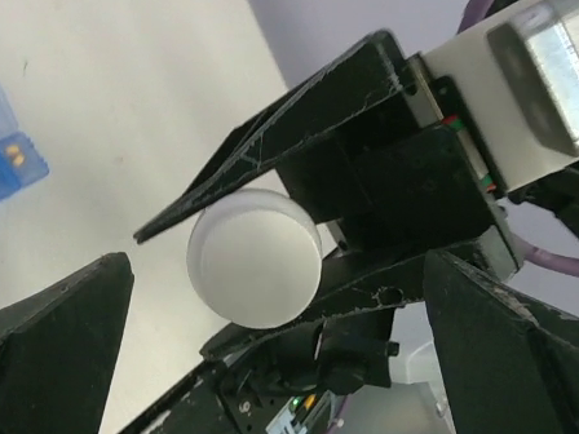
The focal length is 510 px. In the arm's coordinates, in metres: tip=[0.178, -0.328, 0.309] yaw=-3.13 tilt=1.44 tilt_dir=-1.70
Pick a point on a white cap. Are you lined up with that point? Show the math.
White cap: at (253, 253)
Spot straight below the gripper: (221, 281)
Gap right in the image ≈ 0.005 m
Gap up in the image ≈ 0.009 m
Image right, in the arm's axes = (cos(yaw), sin(yaw)) = (cos(-3.13), sin(-3.13)) = (-1.000, -0.012)
Image up, in the arm's axes = (-sin(yaw), cos(yaw)) = (0.012, -1.000)
Move = gap right * image right + gap up * image up = 0.005 * (-1.000, -0.012) + 0.009 * (0.012, -1.000) = (-0.005, -0.009) m
Goal = tip + move = (0.178, -0.328) + (-0.005, -0.009) = (0.173, -0.337) m
Distance to move = sqrt((-0.005)^2 + (-0.009)^2) = 0.010 m
Lined up (within 0.02 m)? 0.010 < 0.02, so yes
